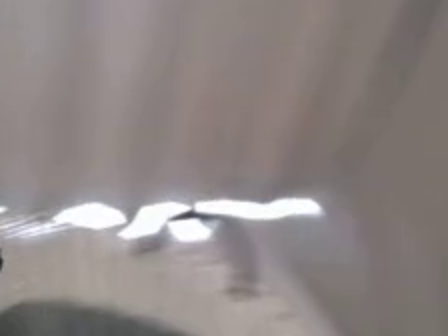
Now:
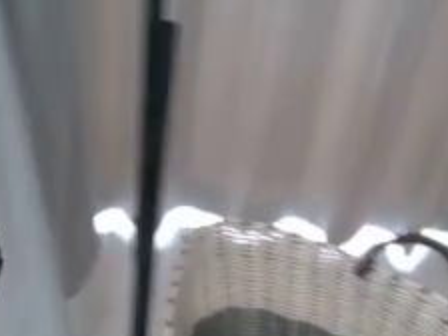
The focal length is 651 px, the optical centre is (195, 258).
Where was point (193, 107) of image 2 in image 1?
out of view
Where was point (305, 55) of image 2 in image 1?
[68, 39]
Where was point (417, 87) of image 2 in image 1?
[180, 69]
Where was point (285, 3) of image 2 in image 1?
out of view
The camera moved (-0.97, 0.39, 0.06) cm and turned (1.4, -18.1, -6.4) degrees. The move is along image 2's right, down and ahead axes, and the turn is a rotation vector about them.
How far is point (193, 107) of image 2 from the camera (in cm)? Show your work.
In image 1: out of view, so can't triangulate
Depth by eye ≈ 137.4 cm
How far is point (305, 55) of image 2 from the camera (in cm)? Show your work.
In image 1: (68, 39)
Lens distortion: small
Without the rotation = (68, 39) rotated by (-1.4, 18.1, 6.4) degrees = (299, 57)
Disparity in x = 299 - 305 = -6 px, too small to triangulate
Depth by eye ≈ 130.2 cm
